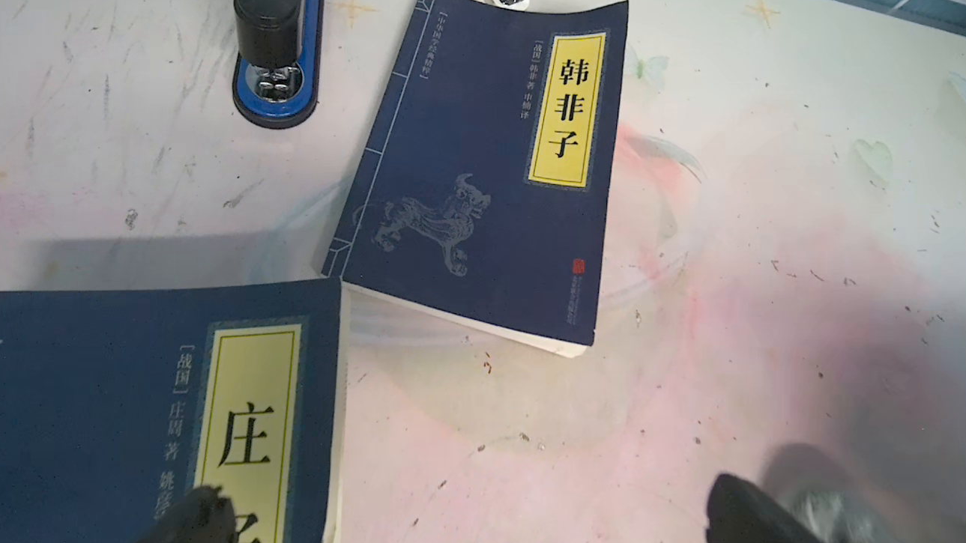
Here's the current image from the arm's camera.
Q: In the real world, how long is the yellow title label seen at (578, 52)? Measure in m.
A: 0.09m
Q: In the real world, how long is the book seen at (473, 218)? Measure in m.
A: 0.18m
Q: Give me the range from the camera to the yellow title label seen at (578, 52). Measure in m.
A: 0.29m
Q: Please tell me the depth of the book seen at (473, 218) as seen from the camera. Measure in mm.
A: 254mm
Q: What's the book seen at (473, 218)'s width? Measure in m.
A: 0.13m
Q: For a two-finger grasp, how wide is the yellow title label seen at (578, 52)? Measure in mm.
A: 30mm
